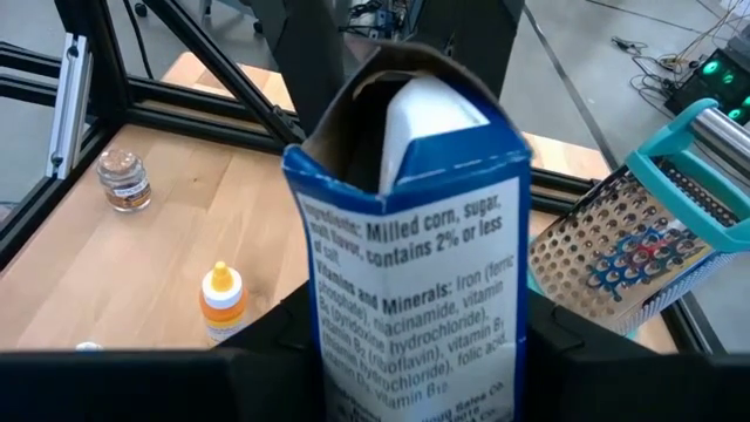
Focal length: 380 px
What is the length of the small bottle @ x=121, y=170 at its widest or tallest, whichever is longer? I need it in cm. Roughly 6.4 cm
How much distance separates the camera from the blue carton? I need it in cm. Roughly 5.0 cm
